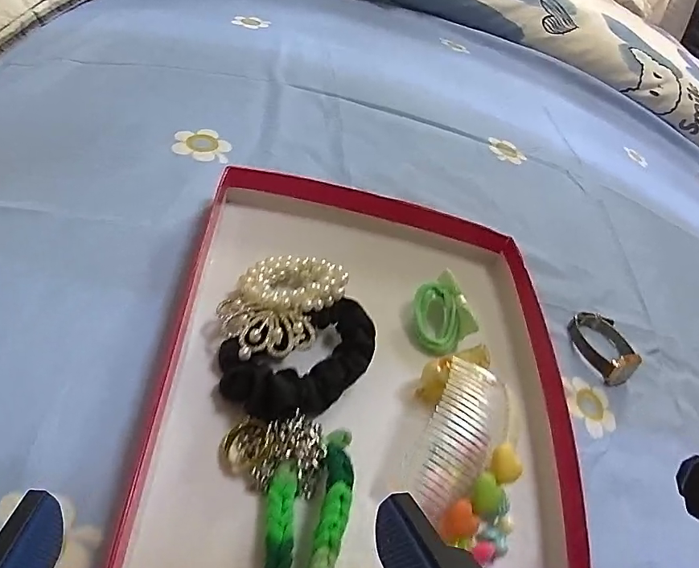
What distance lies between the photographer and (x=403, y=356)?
27.8cm

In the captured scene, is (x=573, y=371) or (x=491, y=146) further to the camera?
(x=491, y=146)

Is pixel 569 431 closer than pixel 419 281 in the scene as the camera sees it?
Yes

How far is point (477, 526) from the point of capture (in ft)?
0.673

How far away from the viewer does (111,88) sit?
1.318 feet

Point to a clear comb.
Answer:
(456,436)

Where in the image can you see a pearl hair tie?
(295, 279)

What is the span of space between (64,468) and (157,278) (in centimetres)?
12.2

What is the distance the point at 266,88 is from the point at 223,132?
9.8 centimetres

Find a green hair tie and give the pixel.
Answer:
[440,315]

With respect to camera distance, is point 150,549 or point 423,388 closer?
point 150,549

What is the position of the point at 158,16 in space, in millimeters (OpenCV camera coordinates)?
(-219, -360, 547)

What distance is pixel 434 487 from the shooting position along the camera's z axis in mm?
216

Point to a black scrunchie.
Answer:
(307, 364)

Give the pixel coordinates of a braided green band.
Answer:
[307, 524]

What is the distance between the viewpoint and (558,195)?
0.478 m

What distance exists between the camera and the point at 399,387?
26.2 cm

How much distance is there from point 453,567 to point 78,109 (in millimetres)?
431

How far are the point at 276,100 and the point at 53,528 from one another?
42.1 centimetres

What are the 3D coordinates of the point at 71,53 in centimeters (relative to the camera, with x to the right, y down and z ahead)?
(-28.0, -26.9, 44.3)

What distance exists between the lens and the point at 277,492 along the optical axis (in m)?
0.191

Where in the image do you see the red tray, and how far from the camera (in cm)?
(533, 318), 30.9 cm

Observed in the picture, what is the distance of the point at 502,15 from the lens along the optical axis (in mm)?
772
